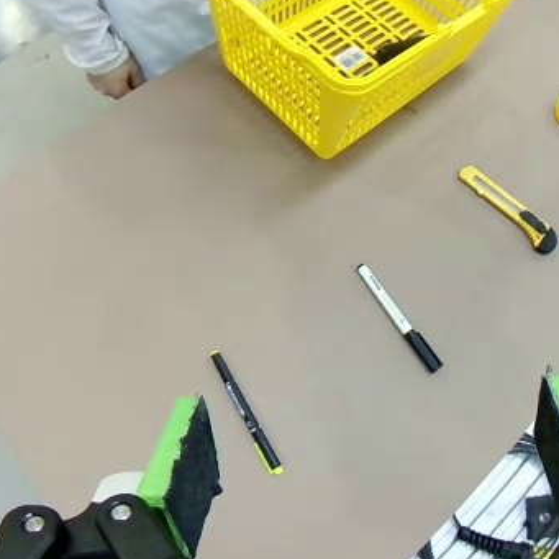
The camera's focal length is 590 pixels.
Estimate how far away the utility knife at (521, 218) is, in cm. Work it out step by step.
Physical span ~ 14.8 cm
Edge pixels: (465, 165), (553, 249)
Apparent span = sqrt((553 - 465)**2 + (249 - 165)**2) = 122 px
Depth = focal length * physical span / apparent span = 590 * 14.8 / 122 = 71.6 cm
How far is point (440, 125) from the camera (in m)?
0.737
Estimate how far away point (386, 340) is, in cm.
61.2
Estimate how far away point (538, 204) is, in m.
0.715
